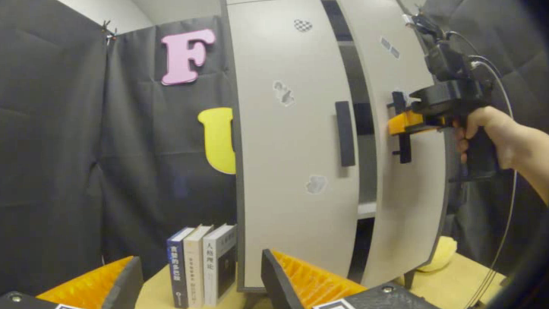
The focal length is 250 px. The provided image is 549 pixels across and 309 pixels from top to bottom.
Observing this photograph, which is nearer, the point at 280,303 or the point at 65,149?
the point at 280,303

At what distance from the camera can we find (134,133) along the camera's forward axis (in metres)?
1.095

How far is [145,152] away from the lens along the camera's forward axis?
1.118 meters

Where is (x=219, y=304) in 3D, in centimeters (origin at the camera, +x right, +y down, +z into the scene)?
(-13.9, 59.1, 68.2)

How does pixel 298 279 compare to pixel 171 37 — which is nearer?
pixel 298 279

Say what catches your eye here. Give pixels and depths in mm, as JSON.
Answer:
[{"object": "cabinet", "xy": [313, 125], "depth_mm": 557}]

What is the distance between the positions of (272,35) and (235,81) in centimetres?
17.4

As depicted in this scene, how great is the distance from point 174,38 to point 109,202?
1.154 metres

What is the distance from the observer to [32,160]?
0.580 m

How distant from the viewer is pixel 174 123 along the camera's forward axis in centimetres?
115.5

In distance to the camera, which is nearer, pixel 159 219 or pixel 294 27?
pixel 294 27

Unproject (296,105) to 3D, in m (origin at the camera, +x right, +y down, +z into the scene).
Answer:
(0.055, -0.126, 0.560)

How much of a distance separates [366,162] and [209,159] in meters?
0.817

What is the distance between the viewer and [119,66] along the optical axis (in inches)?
42.75

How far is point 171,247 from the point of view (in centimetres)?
61.0

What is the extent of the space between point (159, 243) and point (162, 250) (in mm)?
54

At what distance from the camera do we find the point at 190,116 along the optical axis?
3.840 feet

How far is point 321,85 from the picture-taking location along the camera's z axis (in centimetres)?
55.7
